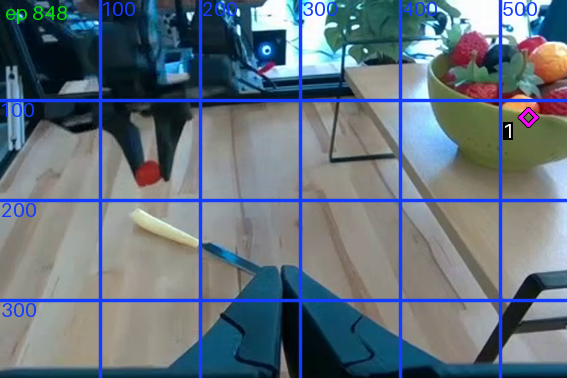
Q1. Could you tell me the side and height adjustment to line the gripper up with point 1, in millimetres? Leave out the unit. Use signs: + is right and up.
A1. 178, 27

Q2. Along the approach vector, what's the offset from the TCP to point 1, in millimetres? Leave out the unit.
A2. 179

